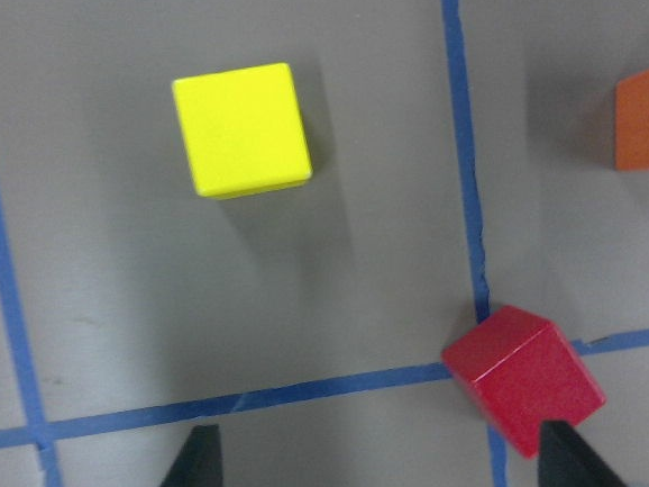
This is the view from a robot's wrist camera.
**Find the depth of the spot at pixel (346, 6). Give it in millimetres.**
266mm

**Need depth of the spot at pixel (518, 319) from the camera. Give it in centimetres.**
25.8cm

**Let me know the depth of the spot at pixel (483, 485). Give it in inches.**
11.4in

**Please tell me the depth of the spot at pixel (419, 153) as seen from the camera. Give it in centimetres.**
27.4cm

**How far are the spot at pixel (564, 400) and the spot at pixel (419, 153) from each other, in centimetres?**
13.9cm

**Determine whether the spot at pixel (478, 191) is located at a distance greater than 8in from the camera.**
Yes

